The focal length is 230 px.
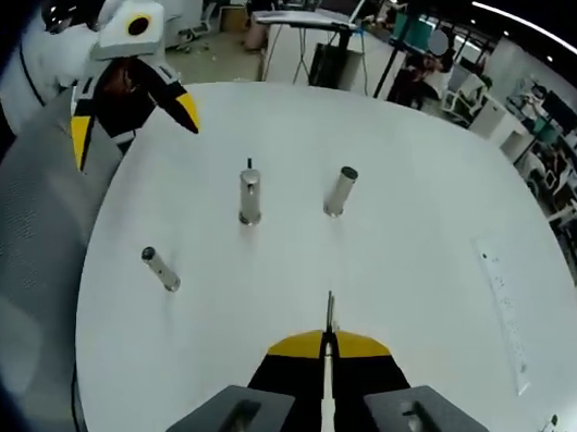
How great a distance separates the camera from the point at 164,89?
0.200m

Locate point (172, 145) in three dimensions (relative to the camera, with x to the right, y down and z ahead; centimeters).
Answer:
(-18.9, -11.5, 32.7)

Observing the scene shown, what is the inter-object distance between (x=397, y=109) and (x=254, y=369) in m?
0.657

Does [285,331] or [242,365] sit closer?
[242,365]

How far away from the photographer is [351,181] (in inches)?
9.29

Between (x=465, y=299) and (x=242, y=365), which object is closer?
(x=242, y=365)

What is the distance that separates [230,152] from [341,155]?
0.175m

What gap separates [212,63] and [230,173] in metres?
3.164

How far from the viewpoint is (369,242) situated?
267mm

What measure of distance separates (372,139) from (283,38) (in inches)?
70.15

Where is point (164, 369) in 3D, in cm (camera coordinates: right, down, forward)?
(-12.0, 13.6, 15.5)

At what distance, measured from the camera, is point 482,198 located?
37.5cm

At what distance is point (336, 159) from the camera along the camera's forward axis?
1.150 feet

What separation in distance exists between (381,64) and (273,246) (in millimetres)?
2093

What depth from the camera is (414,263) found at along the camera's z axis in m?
0.256

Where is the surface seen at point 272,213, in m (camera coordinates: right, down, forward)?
(-0.019, -0.003, 0.272)

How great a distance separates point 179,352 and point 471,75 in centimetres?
326.6

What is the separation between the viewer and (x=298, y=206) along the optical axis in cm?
28.5

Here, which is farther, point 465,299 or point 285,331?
point 465,299

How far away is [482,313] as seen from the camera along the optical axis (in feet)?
0.715

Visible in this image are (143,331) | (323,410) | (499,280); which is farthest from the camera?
(499,280)

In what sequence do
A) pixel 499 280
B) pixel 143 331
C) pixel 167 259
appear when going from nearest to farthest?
1. pixel 143 331
2. pixel 167 259
3. pixel 499 280

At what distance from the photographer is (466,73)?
1.708 meters
